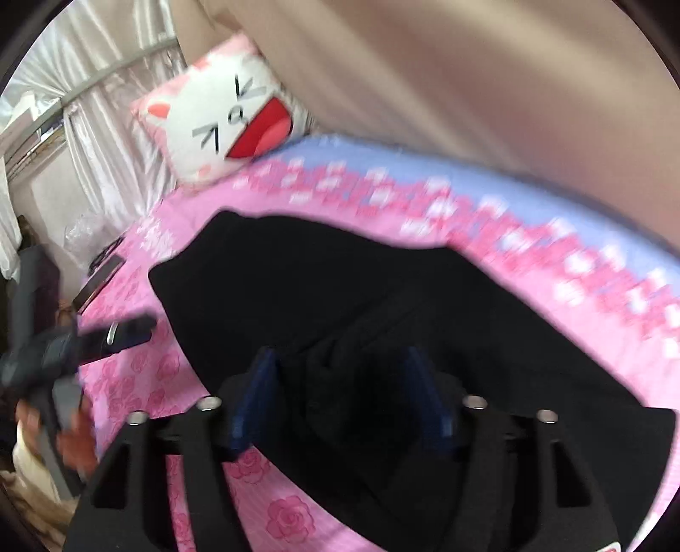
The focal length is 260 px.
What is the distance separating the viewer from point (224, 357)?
21.2 centimetres

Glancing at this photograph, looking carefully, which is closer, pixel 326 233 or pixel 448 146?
pixel 326 233

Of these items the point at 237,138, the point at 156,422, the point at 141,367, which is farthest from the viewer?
the point at 237,138

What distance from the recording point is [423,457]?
0.133 meters

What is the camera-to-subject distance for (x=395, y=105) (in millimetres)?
354

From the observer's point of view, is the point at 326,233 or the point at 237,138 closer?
the point at 326,233

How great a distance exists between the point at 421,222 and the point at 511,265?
0.400 feet

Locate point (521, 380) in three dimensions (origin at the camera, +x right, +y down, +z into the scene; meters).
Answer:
(0.134, 0.071, 0.153)

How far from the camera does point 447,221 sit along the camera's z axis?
0.990 ft

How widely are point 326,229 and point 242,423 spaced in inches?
9.50

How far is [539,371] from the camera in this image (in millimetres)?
152

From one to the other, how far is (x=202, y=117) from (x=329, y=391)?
1.934 ft

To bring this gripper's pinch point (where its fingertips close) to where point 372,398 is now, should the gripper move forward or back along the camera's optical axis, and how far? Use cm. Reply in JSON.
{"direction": "forward", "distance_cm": 3.6}

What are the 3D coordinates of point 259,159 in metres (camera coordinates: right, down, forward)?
(-0.203, -0.314, 0.581)

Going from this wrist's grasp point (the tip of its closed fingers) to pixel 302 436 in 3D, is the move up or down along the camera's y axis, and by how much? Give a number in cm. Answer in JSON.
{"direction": "down", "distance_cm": 6.6}

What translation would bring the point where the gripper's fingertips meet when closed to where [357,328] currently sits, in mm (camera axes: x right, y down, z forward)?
(12, -3, 75)

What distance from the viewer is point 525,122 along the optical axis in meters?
0.217

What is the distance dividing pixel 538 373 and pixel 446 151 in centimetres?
37.1

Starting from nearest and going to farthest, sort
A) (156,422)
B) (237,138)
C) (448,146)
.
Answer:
(156,422)
(448,146)
(237,138)

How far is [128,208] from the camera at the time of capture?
0.526 m

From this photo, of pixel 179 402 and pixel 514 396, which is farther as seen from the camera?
pixel 179 402

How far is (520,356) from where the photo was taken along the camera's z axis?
164mm

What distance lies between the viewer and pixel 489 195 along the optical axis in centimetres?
32.5

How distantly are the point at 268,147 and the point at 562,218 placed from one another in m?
0.609

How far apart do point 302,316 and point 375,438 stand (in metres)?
0.119

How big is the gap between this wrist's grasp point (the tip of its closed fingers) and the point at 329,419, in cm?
6.2

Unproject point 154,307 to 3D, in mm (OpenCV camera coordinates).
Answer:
(-250, 30, 289)
